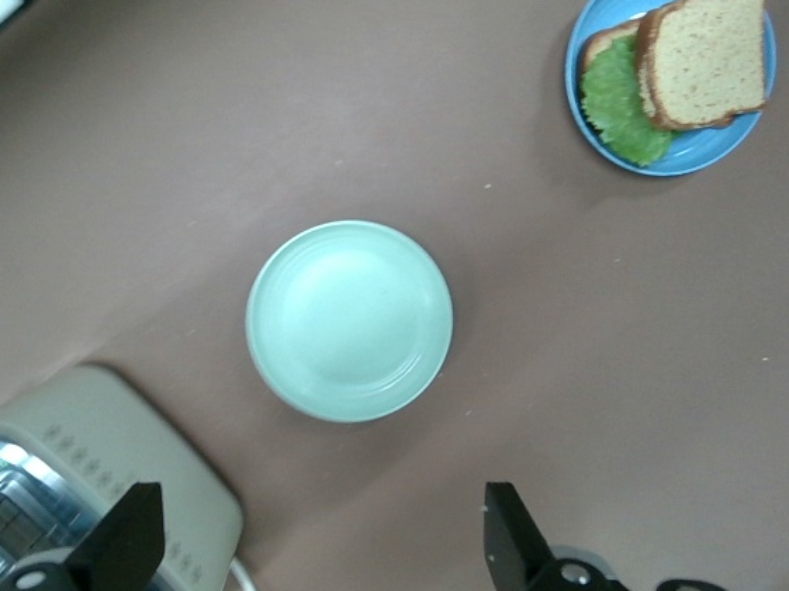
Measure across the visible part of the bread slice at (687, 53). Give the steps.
Physical span ≈ 11.1 cm
Edges: (637, 53), (762, 53)
Span in pixels = 762 − 637 = 125 px
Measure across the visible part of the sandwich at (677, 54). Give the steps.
Physical span ≈ 11.2 cm
Edges: (658, 9), (707, 126)
Span in pixels = √((707 − 658)² + (126 − 9)²) = 127 px
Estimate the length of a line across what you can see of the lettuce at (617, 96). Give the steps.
Physical span ≈ 11.2 cm
Edges: (600, 53), (646, 165)
Span in pixels = √((646 − 600)² + (165 − 53)²) = 121 px
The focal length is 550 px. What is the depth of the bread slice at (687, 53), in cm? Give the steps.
Depth = focal length × physical span / span in pixels = 550 × 11.1 / 125 = 48.8 cm
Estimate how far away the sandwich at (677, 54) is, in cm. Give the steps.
Depth = focal length × physical span / span in pixels = 550 × 11.2 / 127 = 48.5 cm
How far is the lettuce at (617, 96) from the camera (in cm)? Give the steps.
Depth = focal length × physical span / span in pixels = 550 × 11.2 / 121 = 50.9 cm
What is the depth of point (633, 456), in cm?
58.6
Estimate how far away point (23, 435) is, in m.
0.389
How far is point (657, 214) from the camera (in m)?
0.553
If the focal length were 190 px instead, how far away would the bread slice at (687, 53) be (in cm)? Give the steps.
Depth = focal length × physical span / span in pixels = 190 × 11.1 / 125 = 16.9 cm
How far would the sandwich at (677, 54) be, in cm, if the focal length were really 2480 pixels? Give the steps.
Depth = focal length × physical span / span in pixels = 2480 × 11.2 / 127 = 218.7 cm
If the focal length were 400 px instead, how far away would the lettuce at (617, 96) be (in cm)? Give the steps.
Depth = focal length × physical span / span in pixels = 400 × 11.2 / 121 = 37.0 cm
